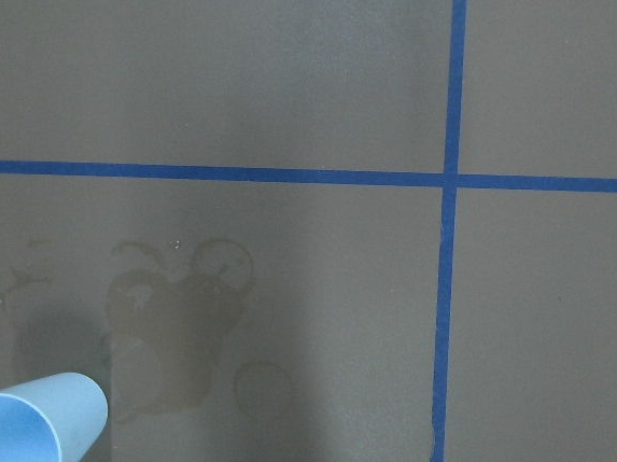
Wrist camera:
The spot at pixel (373, 9) lies at roughly 14.2 in from the camera.
In camera coordinates, the spot at pixel (191, 298) has a depth of 14.7 in.
The camera is separated from the spot at pixel (230, 53) by 14.5 in.
